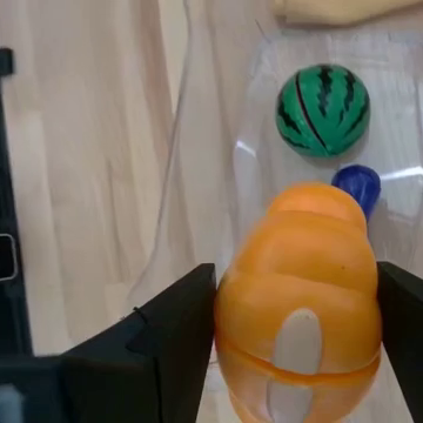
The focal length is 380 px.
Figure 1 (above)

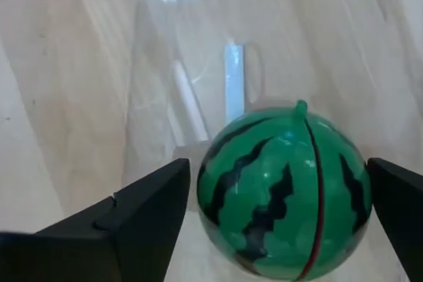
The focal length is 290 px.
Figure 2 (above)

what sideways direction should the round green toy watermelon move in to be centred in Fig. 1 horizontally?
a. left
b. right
a

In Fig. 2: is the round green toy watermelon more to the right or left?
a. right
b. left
a

